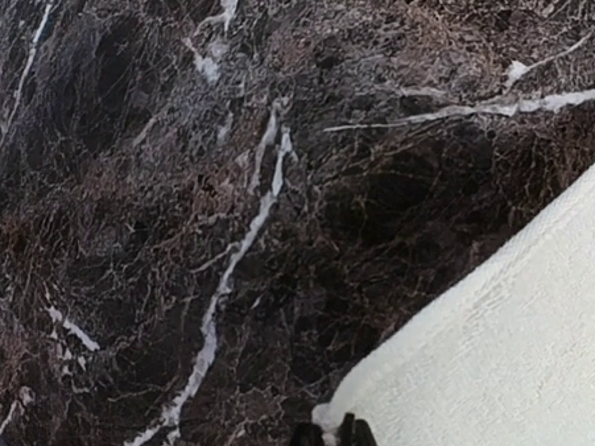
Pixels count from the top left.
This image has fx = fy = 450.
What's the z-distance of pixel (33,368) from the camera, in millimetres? 226
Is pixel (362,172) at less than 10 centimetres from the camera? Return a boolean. false
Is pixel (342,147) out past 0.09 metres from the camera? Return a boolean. true
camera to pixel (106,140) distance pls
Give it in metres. 0.203
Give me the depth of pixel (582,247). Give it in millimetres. 114
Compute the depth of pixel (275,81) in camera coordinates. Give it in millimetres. 178
